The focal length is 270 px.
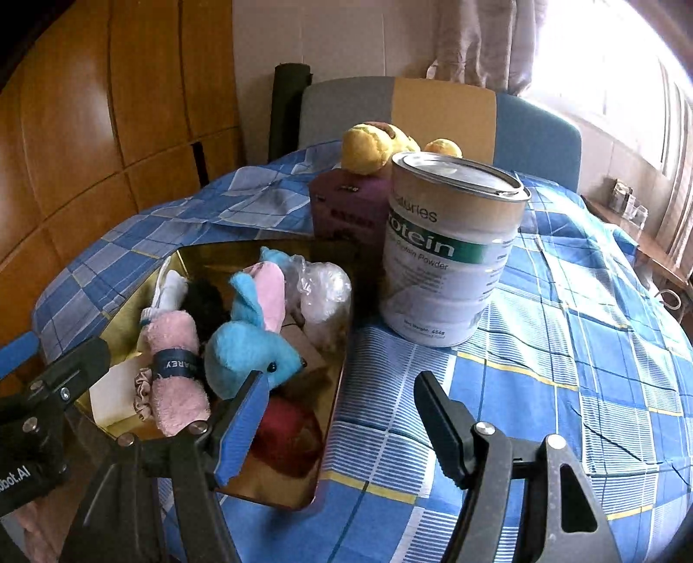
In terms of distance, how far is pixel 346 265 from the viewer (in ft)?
1.026

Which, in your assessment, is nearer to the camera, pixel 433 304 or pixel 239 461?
pixel 239 461

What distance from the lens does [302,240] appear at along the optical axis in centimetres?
31.4

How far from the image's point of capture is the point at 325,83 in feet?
2.596

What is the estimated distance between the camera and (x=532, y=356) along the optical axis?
23.9 cm

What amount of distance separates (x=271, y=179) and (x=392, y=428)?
2.347 feet

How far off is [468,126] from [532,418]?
0.901m

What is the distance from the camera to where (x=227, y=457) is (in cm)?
6.6

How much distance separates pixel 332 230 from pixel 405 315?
134mm

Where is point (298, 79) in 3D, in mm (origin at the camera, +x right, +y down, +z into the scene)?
(-185, -972, 848)

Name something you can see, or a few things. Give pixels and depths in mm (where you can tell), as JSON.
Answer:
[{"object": "gold tray", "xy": [330, 402]}, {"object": "protein can", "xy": [450, 250], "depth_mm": 184}, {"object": "rolled pink towel", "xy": [176, 368], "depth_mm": 184}, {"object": "white puff", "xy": [325, 295], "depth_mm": 220}, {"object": "yellow plush", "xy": [373, 146], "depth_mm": 235}, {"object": "purple box", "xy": [347, 208], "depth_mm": 275}]

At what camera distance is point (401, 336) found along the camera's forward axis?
267 millimetres

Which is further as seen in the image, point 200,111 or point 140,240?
point 200,111

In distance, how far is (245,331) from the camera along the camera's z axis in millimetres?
165

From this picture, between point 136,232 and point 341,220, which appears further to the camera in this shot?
point 136,232

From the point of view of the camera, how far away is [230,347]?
15.2 centimetres

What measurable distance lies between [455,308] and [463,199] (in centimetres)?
10.0

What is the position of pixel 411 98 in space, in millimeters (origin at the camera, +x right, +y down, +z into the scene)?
(249, -720, 707)
